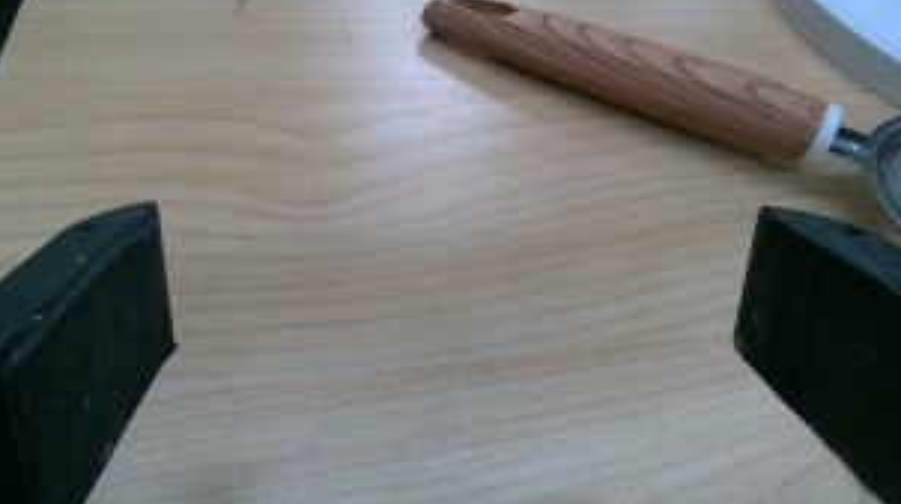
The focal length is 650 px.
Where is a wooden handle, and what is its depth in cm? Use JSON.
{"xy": [693, 93], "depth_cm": 17.7}
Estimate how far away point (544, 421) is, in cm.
12.7
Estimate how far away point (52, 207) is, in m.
0.155
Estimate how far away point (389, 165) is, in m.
0.172
